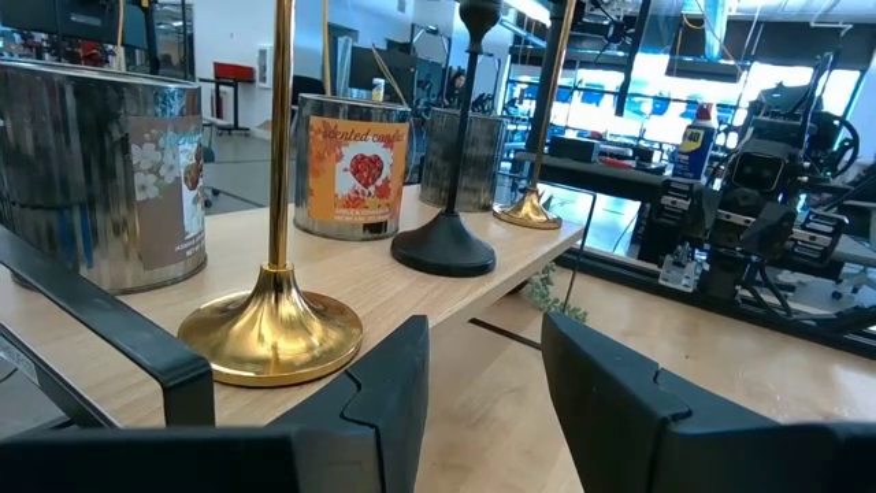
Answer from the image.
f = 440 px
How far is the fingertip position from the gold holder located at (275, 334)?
76 mm
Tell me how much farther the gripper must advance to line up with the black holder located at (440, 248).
154 mm
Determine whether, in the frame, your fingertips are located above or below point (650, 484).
above
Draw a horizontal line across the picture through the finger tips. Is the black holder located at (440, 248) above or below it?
above
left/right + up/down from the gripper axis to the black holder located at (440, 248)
left by 12 mm and down by 34 mm
